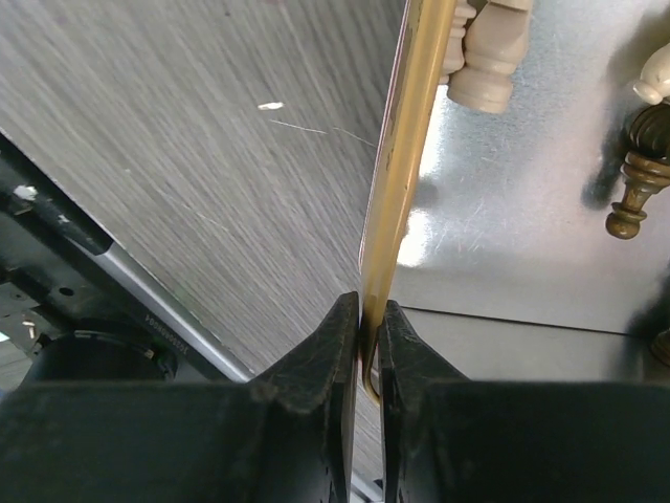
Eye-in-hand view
### How far does pixel (284,119) lie from the point of view of this shot in inches?
6.6

### distance from pixel (379,43) to pixel (472,366) in inches?
5.5

### which one is more distant pixel (540,69) or pixel (489,51)
pixel (540,69)

### Give the depth of pixel (540,177) relative to the camera. Measure in inches.
6.9

### Of pixel (379,43) and pixel (403,263), which has the smaller depth?
pixel (379,43)

### Checking: how far is pixel (284,119) from pixel (489,51) in inches?
3.0

### How far apart are pixel (403,263) and pixel (540,69) in real space, point to point in inches?
3.9

